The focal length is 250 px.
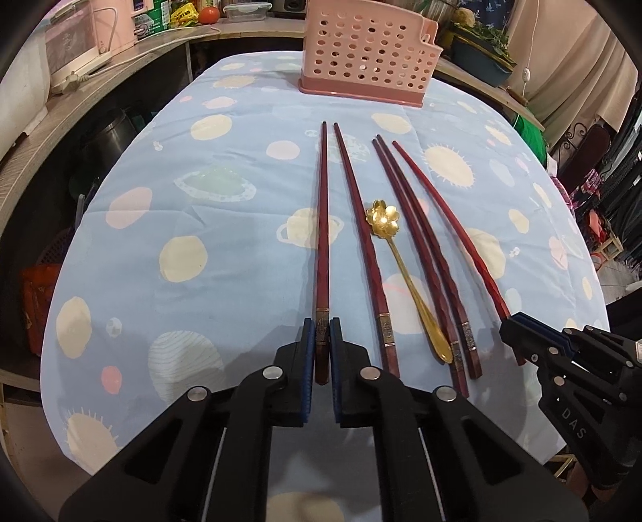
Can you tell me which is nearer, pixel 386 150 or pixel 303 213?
pixel 303 213

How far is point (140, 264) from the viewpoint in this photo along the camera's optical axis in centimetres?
13.7

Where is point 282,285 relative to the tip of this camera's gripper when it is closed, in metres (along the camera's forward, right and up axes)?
(0.015, -0.023, 0.020)

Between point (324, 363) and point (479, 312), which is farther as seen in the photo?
point (479, 312)

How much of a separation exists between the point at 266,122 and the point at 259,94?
0.263 ft

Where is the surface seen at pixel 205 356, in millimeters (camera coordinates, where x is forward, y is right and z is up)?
(119, -64, -53)

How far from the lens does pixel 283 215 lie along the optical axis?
0.17m

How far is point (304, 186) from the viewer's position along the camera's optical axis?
186mm

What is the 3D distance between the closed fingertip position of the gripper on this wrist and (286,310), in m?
0.02

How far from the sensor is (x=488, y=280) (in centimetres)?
16.0

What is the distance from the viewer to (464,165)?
0.24m

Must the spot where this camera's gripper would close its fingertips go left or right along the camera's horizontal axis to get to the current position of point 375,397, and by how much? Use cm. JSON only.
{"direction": "right", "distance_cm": 1.7}

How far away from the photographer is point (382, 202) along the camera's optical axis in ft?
0.57

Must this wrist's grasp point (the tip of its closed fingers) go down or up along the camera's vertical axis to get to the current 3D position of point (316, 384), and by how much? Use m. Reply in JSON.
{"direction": "down", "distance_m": 0.032}

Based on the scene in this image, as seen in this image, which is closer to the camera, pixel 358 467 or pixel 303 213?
pixel 358 467

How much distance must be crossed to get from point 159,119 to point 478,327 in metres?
0.39

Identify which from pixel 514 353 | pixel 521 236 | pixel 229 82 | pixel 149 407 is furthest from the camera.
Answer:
pixel 229 82

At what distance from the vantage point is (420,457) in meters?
0.04

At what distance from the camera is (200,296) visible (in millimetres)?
134

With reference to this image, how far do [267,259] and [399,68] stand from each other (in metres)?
0.30

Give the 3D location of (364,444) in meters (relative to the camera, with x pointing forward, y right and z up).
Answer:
(0.106, 0.023, -0.101)

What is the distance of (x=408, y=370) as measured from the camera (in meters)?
0.13

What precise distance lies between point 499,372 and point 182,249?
24.1 cm

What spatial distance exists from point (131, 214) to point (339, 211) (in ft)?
0.55

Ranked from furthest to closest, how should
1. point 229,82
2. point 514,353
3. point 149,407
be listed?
1. point 229,82
2. point 514,353
3. point 149,407

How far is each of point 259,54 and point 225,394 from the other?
571mm

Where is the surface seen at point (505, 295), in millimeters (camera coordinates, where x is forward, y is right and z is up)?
(163, 153, -29)
